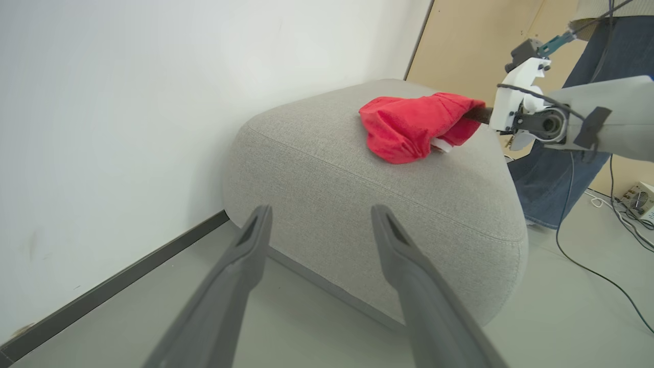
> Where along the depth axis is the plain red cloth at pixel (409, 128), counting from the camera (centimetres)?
About 36.8 centimetres from the camera.
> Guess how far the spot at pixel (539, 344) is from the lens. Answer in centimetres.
The spot at pixel (539, 344) sits about 56.8 centimetres away.
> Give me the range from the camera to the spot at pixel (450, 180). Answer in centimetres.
Estimated at 37.8 centimetres.
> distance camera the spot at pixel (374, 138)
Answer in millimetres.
402 millimetres, roughly.
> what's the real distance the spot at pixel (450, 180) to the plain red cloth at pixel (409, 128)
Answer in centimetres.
About 10.2 centimetres apart.
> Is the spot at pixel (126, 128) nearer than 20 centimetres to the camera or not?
No.
